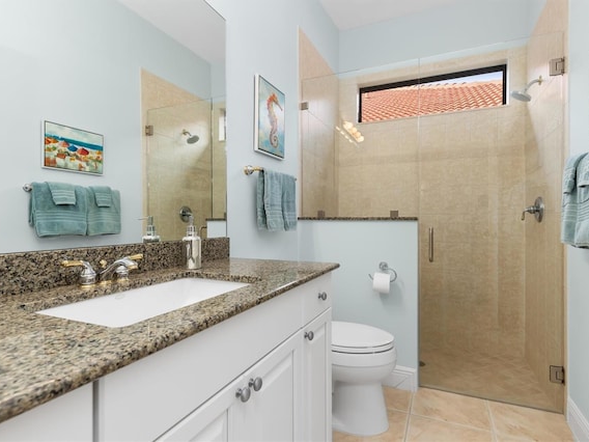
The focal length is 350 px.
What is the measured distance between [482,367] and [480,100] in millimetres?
1863

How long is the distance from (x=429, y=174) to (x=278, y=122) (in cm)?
116

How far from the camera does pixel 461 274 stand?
2.38 m

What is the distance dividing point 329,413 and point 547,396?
138 cm

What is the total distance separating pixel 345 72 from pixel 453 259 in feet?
5.89

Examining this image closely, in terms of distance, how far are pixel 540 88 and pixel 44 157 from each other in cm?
251

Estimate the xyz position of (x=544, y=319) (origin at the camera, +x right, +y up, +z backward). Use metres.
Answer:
(1.49, -0.58, -2.01)

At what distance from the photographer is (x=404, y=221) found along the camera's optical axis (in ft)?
7.14

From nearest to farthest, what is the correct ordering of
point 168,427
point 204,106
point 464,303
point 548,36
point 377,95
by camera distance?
point 168,427 → point 204,106 → point 548,36 → point 464,303 → point 377,95

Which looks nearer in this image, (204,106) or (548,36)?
(204,106)

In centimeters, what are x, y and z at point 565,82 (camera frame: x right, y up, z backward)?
(142, 73, -177)

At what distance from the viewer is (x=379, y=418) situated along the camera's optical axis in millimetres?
1711

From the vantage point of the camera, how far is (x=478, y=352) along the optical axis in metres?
2.33

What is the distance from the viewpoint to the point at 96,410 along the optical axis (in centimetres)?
49

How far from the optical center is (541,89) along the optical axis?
2.04 metres

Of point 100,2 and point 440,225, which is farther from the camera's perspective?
point 440,225

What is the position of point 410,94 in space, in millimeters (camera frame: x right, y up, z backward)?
(907, 985, -2679)

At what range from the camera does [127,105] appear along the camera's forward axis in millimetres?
1167

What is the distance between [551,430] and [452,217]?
1287 millimetres

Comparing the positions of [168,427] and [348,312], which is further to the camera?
[348,312]

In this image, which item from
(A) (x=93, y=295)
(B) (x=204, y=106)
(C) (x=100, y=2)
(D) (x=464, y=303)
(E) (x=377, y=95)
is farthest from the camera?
(E) (x=377, y=95)

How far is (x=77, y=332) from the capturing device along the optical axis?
0.58 meters

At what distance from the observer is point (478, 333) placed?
7.76ft
